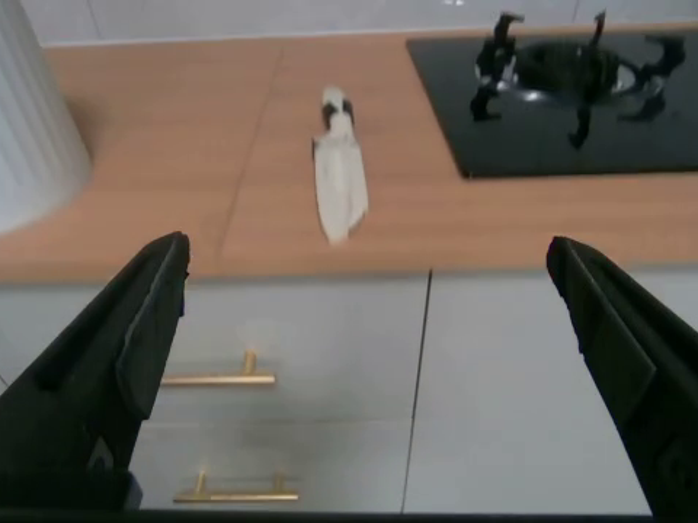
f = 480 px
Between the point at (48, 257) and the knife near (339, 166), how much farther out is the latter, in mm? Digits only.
71

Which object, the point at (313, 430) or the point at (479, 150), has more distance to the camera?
point at (313, 430)

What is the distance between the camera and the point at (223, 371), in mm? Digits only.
429

